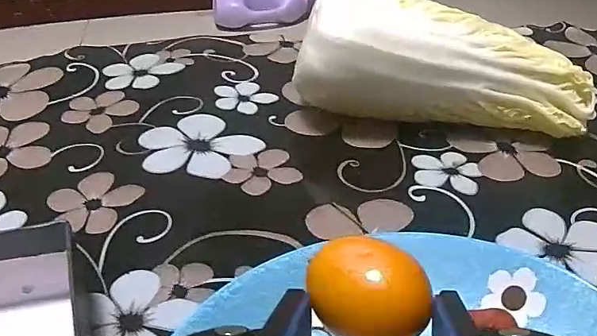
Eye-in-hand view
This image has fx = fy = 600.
In a re-render with exponential distance fog, which would show stronger contrast, the orange fruit at (x=371, y=294) or the purple toy?
A: the orange fruit
B: the purple toy
Answer:
A: the orange fruit
If this photo is mirrored horizontally, which side of the orange fruit at (x=371, y=294) will the purple toy be on, right or left?
A: right
B: left
Answer:
A: right
If depth is the z coordinate along the optical axis, pointing away from the lens, is the depth of the purple toy lower than that of the orange fruit at (x=371, y=294)?
A: no
B: yes
Answer:
A: no
To stack the purple toy on top of the orange fruit at (x=371, y=294), which way across the picture must the purple toy be moved, left or right?
A: left
B: right
Answer:
B: right
